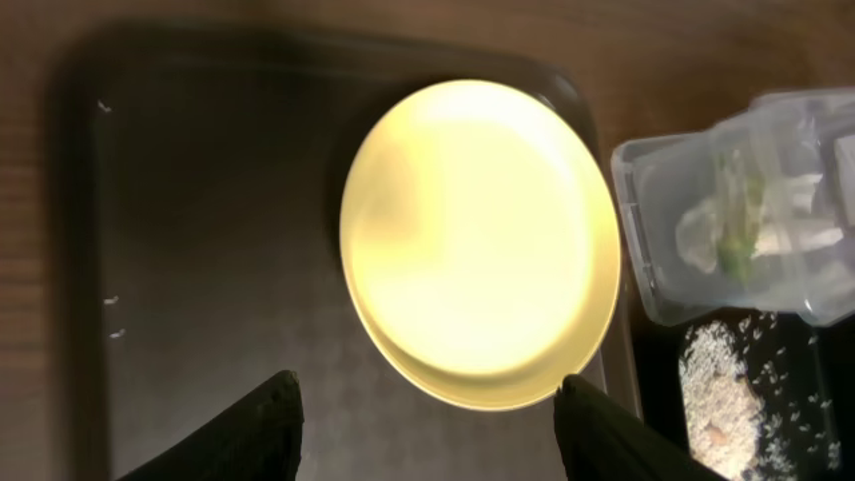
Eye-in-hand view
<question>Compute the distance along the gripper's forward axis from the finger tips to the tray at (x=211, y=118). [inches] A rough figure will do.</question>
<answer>approx. 6 in</answer>
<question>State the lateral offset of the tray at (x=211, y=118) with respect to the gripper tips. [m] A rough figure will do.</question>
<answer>0.10 m to the left</answer>
